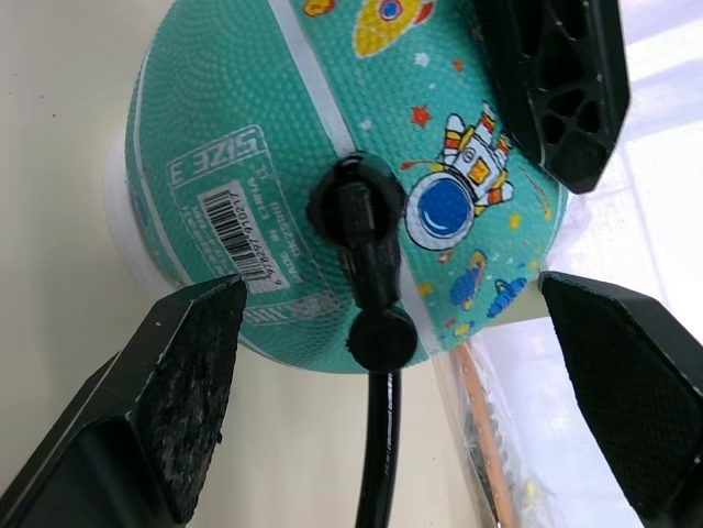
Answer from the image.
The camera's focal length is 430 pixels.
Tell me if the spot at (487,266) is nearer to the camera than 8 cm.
no
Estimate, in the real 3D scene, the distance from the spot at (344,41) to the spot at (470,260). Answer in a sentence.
The spot at (470,260) lies at a distance from the spot at (344,41) of about 5.8 cm.
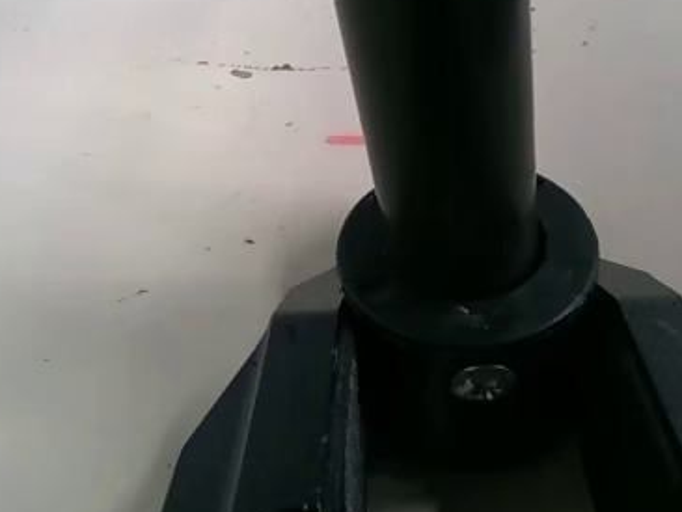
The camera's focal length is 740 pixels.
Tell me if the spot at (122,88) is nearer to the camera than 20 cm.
yes
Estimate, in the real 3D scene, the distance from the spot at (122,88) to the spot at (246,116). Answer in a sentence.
The spot at (246,116) lies at a distance from the spot at (122,88) of about 2.7 cm.
